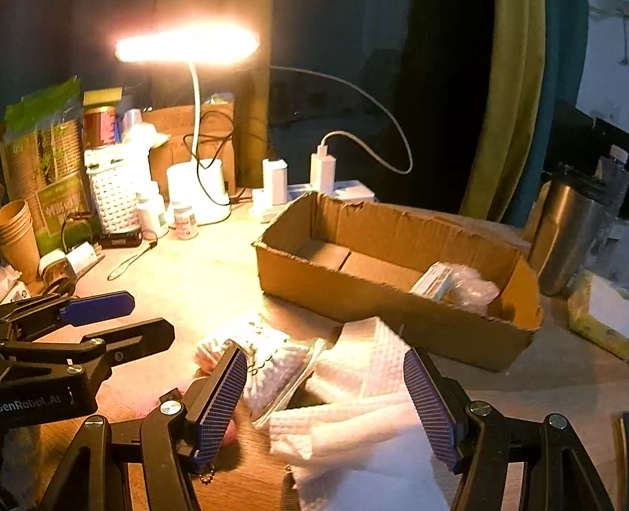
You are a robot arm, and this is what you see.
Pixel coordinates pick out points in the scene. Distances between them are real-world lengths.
spatial distance pixel [325, 474] to pixel [240, 41] = 37.3 centimeters
pixel [257, 447] to pixel [562, 314] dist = 38.4 centimeters
deeper object, pixel [240, 321] vs pixel [532, 446] = Pixel [240, 321]
lens-to-pixel [257, 447] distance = 16.3 centimeters
estimated depth of pixel [82, 233] = 32.1 centimeters
closer to camera (pixel [240, 41] vs pixel [325, 474]) = Pixel [325, 474]
